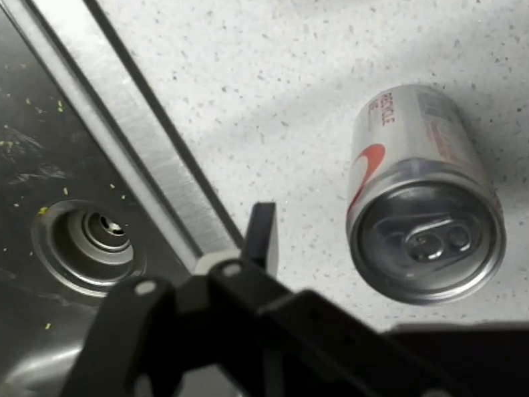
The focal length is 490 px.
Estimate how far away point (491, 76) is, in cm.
25.4
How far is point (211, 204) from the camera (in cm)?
30.3
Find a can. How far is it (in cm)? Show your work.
Location: (423, 218)
Edges: (347, 210), (489, 179)
Apparent size = √((489 - 347)² + (210 - 179)²) = 145 px
Real size ≈ 5.3 cm
Depth = focal length · real size / apparent size = 490 · 5.3 / 145 = 17.9 cm
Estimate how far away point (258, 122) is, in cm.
27.9
